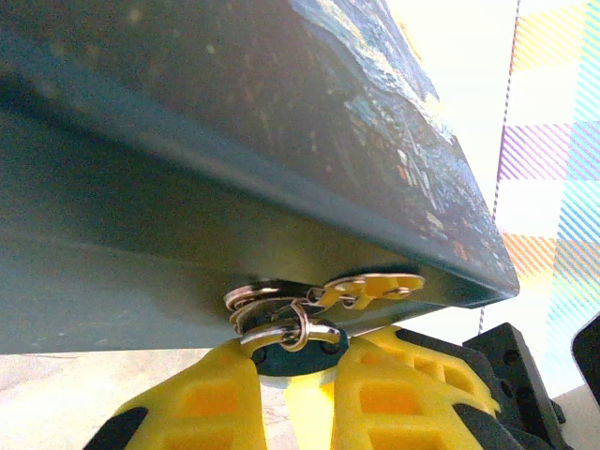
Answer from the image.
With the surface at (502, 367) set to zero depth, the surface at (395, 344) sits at -0.8 in.
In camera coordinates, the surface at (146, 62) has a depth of 1.4 in.
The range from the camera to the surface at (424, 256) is 2.8 in.
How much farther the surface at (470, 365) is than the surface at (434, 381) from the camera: 2.4 in.
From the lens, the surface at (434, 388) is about 2.7 in away.
